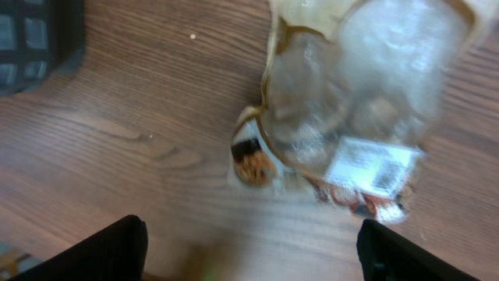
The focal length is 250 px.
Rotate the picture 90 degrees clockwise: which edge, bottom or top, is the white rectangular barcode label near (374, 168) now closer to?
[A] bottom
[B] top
A
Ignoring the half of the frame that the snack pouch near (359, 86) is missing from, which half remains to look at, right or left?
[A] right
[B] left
A
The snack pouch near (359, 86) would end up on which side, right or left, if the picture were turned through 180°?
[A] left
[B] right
A
